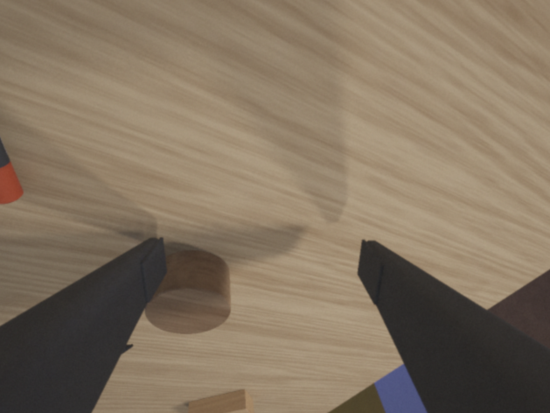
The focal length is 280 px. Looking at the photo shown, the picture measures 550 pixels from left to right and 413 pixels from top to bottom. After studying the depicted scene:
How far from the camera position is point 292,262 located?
14.3cm

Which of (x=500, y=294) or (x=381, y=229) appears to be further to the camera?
(x=500, y=294)

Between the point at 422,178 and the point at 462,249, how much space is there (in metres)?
0.065

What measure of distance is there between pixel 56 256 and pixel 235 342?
0.119 metres

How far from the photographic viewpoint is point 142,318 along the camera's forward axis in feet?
0.508

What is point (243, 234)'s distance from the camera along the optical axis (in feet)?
0.412

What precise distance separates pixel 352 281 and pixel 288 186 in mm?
81

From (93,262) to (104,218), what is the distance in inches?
1.10

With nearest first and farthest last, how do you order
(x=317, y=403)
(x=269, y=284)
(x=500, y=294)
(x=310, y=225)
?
(x=310, y=225) < (x=269, y=284) < (x=500, y=294) < (x=317, y=403)

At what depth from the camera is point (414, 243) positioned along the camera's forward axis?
148 millimetres

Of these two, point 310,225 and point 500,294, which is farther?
point 500,294

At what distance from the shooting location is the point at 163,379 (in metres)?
0.206

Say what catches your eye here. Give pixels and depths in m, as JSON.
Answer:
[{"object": "cylinder", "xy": [191, 294], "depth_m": 0.114}]

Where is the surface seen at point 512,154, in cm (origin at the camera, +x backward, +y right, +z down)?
(-12.0, 10.0, -2.2)

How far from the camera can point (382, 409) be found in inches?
56.60

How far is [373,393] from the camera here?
148.5 cm

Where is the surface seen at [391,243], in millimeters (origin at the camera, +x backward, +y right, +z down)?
(-145, 60, 19)

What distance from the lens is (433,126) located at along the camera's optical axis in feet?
0.345
